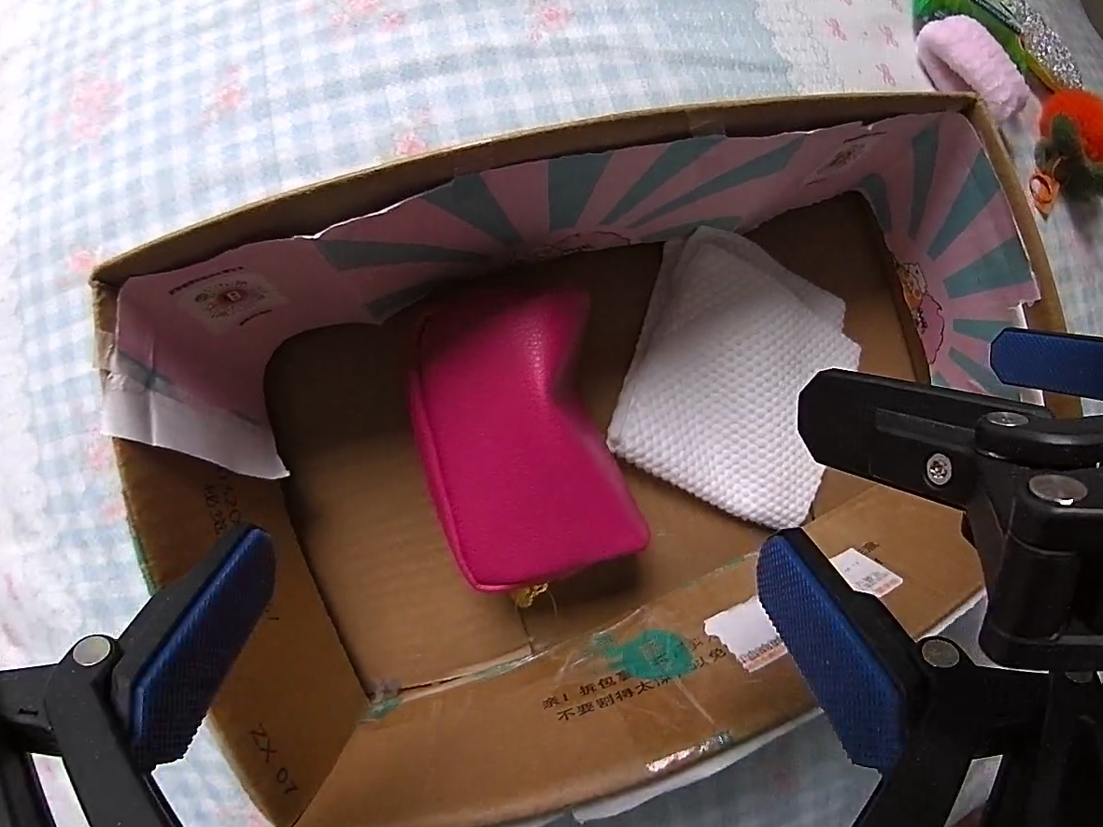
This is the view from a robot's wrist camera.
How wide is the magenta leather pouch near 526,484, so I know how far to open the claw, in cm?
around 5.7 cm
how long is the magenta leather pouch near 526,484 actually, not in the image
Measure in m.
around 0.100 m
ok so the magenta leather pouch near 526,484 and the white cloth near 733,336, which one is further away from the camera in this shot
the white cloth
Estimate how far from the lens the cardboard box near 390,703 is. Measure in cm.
around 19.5 cm
